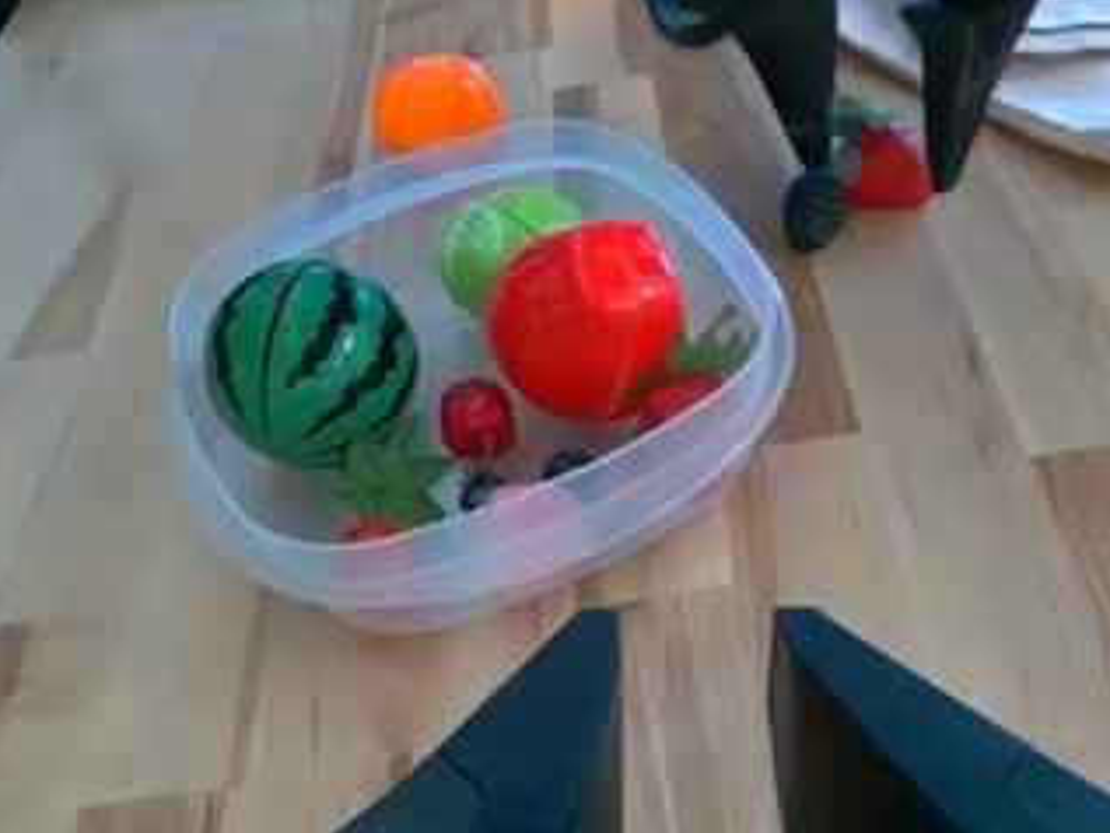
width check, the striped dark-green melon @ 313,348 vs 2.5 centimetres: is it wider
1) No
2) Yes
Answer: 2
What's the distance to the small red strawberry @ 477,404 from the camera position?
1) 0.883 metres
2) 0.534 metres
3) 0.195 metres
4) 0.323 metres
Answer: 4
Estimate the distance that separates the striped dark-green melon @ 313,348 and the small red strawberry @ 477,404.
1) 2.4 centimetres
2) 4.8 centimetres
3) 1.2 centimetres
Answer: 2
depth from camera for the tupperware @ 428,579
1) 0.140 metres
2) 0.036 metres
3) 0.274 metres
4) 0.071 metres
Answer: 3
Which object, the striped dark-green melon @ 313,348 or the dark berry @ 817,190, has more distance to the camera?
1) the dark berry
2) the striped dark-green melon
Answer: 1
